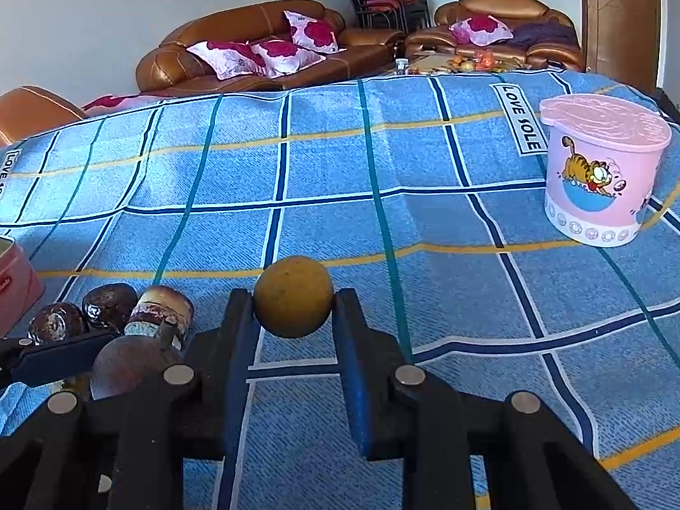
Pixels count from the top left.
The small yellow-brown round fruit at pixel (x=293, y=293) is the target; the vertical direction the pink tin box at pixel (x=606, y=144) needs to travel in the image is down.
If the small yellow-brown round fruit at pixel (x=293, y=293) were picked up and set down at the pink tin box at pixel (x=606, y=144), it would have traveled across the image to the right.
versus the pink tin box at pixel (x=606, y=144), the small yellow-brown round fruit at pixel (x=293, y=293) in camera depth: closer
